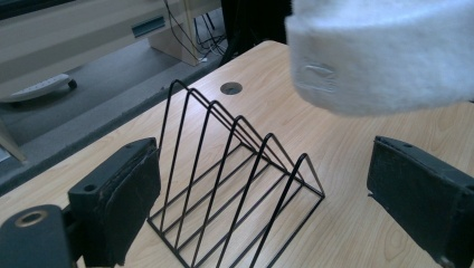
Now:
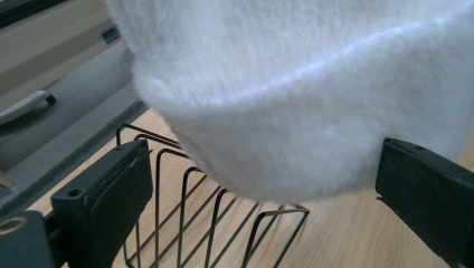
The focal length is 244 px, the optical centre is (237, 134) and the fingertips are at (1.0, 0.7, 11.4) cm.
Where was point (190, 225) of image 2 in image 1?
[227, 180]
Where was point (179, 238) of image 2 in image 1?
[212, 193]
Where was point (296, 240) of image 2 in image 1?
[312, 218]
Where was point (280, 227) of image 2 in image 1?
[303, 199]
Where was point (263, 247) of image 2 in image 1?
[289, 210]
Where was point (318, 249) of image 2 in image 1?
[331, 230]
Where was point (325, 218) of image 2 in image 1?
[341, 203]
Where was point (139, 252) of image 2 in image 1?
[165, 209]
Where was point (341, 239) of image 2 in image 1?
[354, 224]
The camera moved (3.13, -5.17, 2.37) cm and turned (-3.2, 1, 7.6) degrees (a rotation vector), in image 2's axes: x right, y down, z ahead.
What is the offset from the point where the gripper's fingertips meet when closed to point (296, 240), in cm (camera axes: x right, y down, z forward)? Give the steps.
Same point in image 1: (312, 218)
Lens distortion: small
Corrected for the turn = (312, 218) rotated by (3.2, -1, -7.6) degrees = (316, 193)
Disparity in y = 193 - 240 = -47 px
Pixels from centre = 193 - 134 = 59 px
Depth = (focal length × move down - pixels from centre × move ahead) / disparity = (244 × (-5.17) - 59 × 2.37) / (-47) = (-1261.48 - 139.83) / (-47) = -1401.31 / (-47) = 29.8 cm
Right of the camera ≈ 7.3 cm
Down from the camera ≈ 13.1 cm
Offset = (right, down, depth) - fingertips = (7.3, 13.1, 29.8) - (1.0, 0.7, 11.4) = (6.3, 12.4, 18.4) cm
Would closing now pinch that exact spot? no
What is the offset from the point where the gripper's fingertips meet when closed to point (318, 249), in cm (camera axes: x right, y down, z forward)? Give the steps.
Same point in image 1: (331, 230)
Lens distortion: small
Corrected for the turn = (331, 230) rotated by (3.2, -1, -7.6) degrees = (335, 201)
Disparity in y = 201 - 249 = -48 px
Pixels from centre = 201 - 134 = 67 px
Depth = (focal length × move down - pixels from centre × move ahead) / disparity = (244 × (-5.17) - 67 × 2.37) / (-48) = (-1261.48 - 158.79) / (-48) = -1420.27 / (-48) = 29.6 cm
Right of the camera ≈ 9.9 cm
Down from the camera ≈ 14.2 cm
Offset = (right, down, depth) - fingertips = (9.9, 14.2, 29.6) - (1.0, 0.7, 11.4) = (8.9, 13.5, 18.2) cm
Would closing now pinch that exact spot? no
